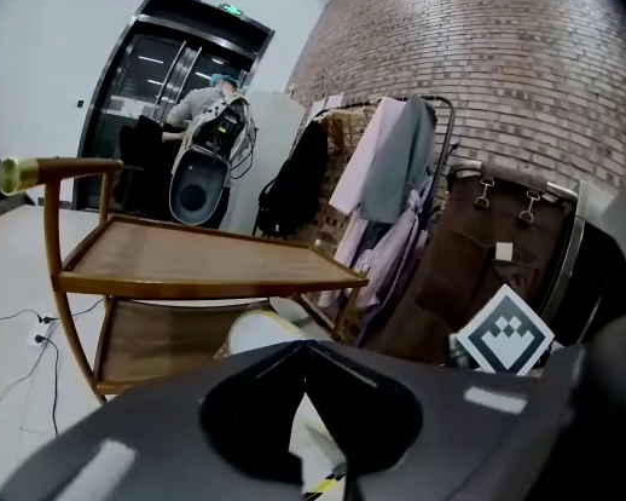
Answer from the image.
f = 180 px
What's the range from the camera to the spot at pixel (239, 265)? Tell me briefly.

33.9 cm from the camera.

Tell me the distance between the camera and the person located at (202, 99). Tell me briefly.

Roughly 86.6 cm.

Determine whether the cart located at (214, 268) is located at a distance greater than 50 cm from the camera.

Nope.

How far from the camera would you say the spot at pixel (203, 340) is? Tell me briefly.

Somewhere near 37.9 cm.

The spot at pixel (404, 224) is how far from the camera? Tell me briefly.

Close to 60.6 cm.

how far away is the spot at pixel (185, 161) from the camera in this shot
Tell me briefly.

86.1 cm from the camera.

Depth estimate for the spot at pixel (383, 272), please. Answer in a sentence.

Its depth is about 60.6 cm.

